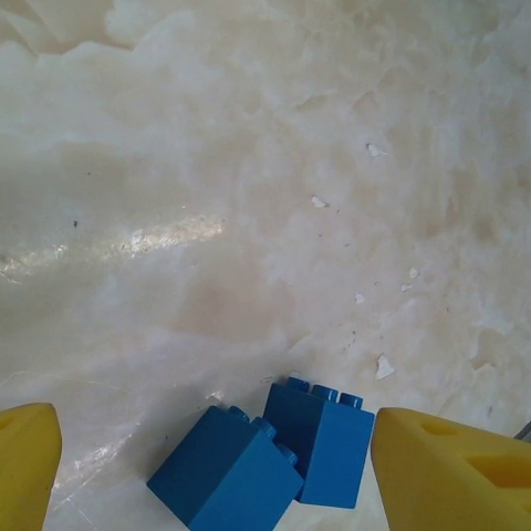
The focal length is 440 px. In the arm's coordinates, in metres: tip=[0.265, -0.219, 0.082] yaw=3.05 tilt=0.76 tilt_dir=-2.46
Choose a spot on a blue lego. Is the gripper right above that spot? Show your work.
Blue lego: at (226, 480)
Spot straight below the gripper: (104, 375)
Error right in the picture ≈ 0.030 m
Error up in the picture ≈ -0.032 m
Picture right, in the arm's axes = (cos(yaw), sin(yaw)) = (cos(3.05), sin(3.05)) = (-0.996, 0.091)
Picture up, in the arm's axes = (-sin(yaw), cos(yaw)) = (-0.091, -0.996)
Move = error right × picture right + error up × picture up = 0.030 × (-0.996, 0.091) + (-0.032) × (-0.091, -0.996) = (-0.027, 0.035) m
Goal = tip + move = (0.265, -0.219) + (-0.027, 0.035) = (0.238, -0.184) m
Distance to move = √((-0.027)² + 0.035²) = 0.044 m
Lined up (within 0.02 m)? 0.044 ≥ 0.02, so no
